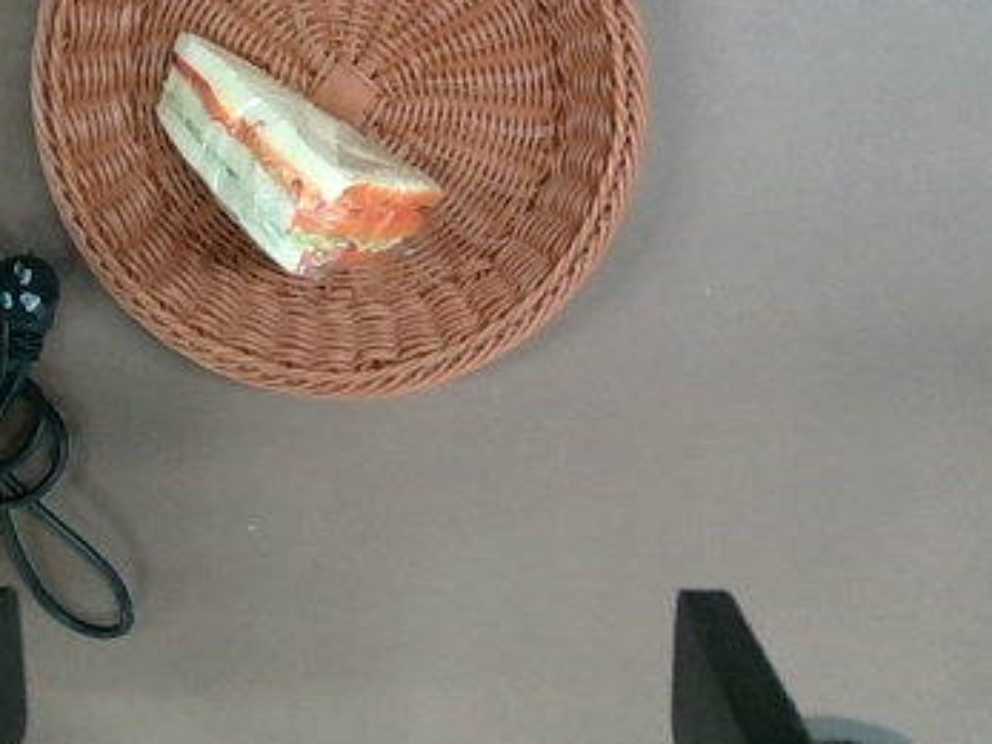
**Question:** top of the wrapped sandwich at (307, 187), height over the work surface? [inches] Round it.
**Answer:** 5

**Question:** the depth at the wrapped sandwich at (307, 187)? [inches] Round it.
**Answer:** 18

